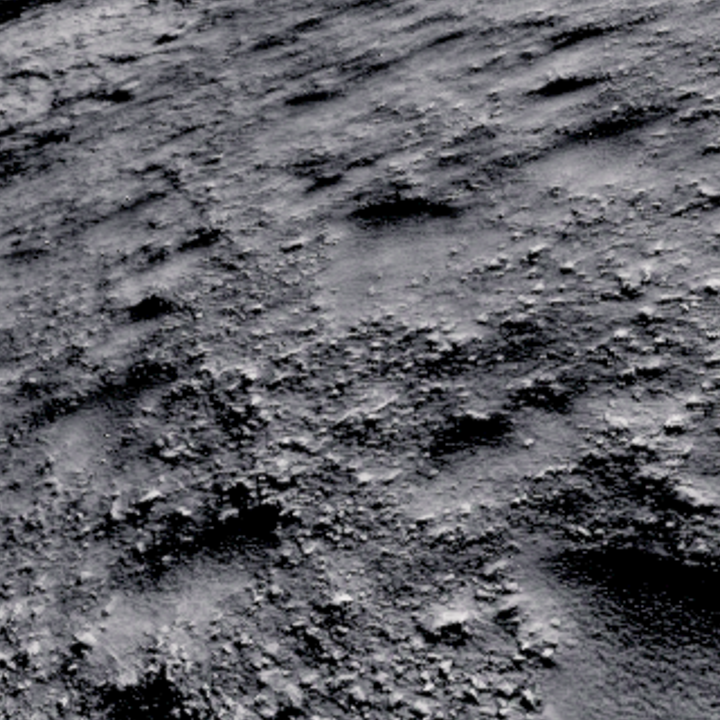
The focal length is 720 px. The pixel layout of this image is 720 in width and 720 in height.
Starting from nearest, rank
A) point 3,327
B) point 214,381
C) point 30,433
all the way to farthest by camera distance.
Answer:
point 214,381
point 30,433
point 3,327

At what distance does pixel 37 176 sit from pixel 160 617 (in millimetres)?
10986

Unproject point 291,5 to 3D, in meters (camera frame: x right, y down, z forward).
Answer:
(-1.23, -6.71, 14.96)

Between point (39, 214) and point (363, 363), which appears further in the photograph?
point (39, 214)

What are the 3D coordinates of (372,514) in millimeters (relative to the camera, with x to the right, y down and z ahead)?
(69, 777, 3529)

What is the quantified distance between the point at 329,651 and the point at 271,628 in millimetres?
372

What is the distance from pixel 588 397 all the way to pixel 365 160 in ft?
14.1

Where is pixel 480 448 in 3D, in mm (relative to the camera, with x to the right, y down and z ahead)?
(610, 453, 3535)

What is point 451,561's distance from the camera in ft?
10.1

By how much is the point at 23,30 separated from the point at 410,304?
1054 inches

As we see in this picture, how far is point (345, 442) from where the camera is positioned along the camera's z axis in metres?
4.04

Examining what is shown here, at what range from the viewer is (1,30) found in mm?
29052

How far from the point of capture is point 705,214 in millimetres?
4156

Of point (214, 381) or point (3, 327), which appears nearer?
point (214, 381)

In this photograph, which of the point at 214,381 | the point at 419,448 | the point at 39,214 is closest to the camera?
the point at 419,448

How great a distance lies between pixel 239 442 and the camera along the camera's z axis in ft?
14.8

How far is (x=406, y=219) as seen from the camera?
579 cm

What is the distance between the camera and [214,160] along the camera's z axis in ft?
30.1

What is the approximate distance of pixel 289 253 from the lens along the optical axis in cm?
624

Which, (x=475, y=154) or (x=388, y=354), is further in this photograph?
(x=475, y=154)

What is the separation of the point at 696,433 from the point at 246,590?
2.25 metres

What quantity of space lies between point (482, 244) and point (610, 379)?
178 centimetres

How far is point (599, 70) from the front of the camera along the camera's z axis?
6.39 m
